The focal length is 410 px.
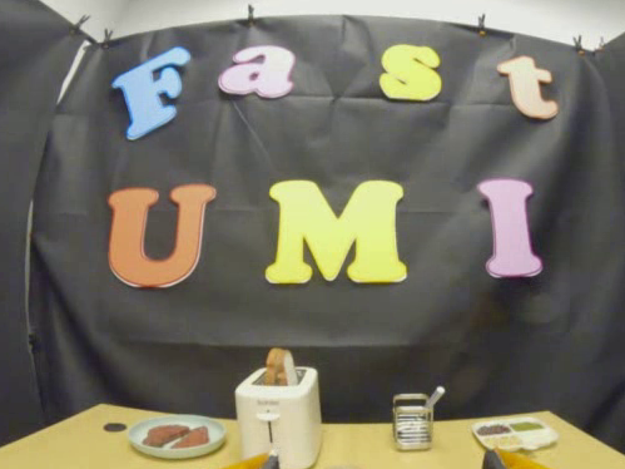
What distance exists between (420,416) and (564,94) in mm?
1190

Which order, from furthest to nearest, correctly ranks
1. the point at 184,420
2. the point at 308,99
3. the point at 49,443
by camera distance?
the point at 308,99
the point at 184,420
the point at 49,443

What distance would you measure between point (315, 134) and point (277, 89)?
223 mm

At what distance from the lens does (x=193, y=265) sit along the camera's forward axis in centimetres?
102.1

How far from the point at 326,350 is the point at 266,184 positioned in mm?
503

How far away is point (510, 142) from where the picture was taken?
1055 millimetres

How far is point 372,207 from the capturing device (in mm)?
1024

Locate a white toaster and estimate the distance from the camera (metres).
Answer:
(279,416), 0.585 metres

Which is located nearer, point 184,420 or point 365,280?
point 184,420

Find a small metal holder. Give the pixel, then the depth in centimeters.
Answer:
(412, 421), 65.2 centimeters

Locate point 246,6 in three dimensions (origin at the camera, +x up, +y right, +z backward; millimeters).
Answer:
(1021, -298, -1354)

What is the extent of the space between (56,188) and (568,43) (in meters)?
1.839

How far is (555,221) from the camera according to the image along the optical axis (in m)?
0.978

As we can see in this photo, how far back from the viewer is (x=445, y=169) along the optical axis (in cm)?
104.3

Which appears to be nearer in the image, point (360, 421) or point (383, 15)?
point (360, 421)

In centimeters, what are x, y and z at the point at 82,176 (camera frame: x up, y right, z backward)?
(23.3, -72.0, -112.8)

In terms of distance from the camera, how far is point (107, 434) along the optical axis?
0.689 meters

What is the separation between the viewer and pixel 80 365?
3.243 feet

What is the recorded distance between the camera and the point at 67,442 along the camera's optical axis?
0.620m

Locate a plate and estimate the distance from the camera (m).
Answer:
(178, 437), 0.688 m
